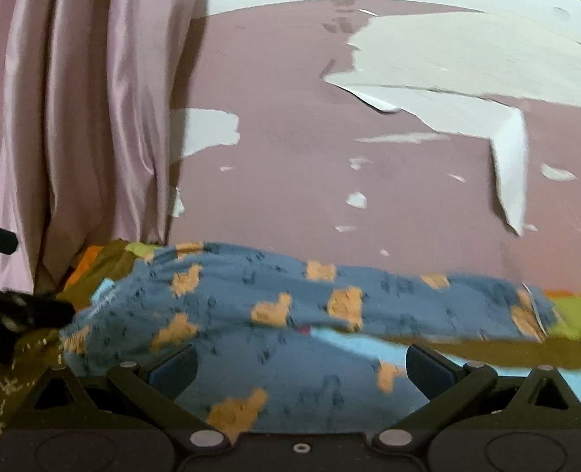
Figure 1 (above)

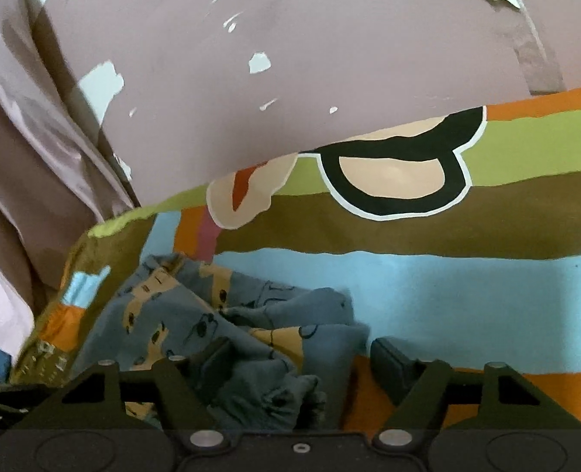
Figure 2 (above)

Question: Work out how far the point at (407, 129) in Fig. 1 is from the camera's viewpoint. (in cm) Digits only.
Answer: 45.3

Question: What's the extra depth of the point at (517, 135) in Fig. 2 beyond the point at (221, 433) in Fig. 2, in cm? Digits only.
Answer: 14.1

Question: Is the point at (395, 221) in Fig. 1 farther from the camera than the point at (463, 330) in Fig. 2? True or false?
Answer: True.

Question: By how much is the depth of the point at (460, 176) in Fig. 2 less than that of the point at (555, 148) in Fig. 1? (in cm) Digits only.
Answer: 17.8

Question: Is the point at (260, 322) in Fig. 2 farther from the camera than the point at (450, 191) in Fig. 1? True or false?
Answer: False.

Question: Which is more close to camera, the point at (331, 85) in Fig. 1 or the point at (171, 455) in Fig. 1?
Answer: point at (171, 455) in Fig. 1

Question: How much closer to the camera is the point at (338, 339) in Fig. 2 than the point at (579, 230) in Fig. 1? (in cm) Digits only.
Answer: 25.8

